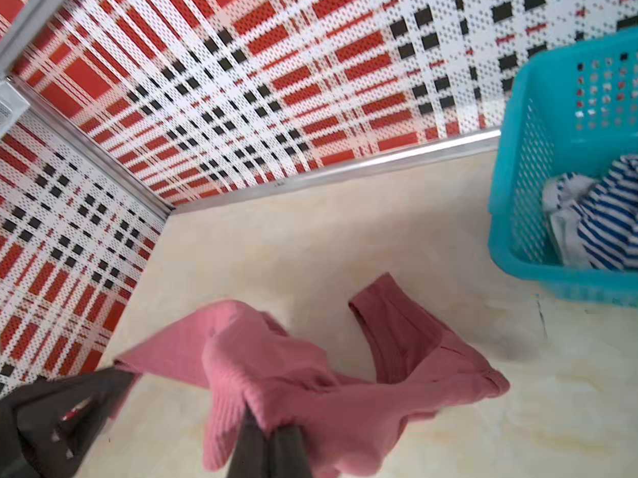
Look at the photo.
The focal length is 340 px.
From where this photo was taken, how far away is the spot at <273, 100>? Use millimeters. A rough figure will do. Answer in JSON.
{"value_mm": 568}
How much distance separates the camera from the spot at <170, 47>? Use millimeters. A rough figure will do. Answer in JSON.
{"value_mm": 508}
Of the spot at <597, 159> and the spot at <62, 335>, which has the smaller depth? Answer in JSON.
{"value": "spot at <597, 159>"}
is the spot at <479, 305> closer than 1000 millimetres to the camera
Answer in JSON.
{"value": true}
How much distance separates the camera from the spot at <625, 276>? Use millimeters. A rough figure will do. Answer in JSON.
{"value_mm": 285}
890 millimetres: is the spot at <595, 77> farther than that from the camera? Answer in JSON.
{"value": false}
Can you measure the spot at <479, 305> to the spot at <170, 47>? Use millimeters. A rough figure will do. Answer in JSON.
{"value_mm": 546}
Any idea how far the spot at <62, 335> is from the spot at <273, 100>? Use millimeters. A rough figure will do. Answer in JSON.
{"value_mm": 651}
